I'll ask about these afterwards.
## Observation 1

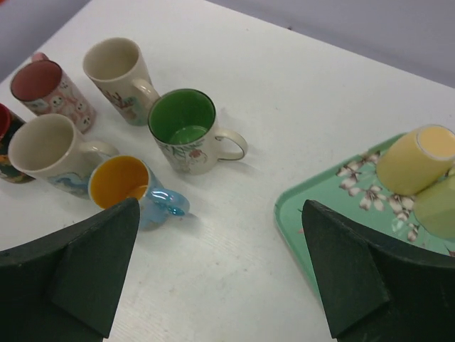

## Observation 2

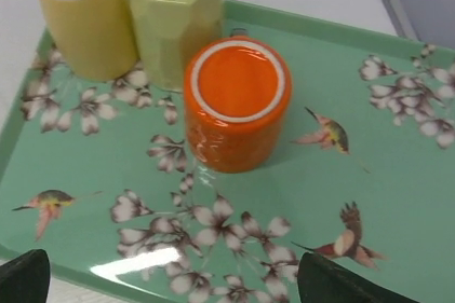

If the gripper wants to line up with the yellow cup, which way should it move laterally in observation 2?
Left.
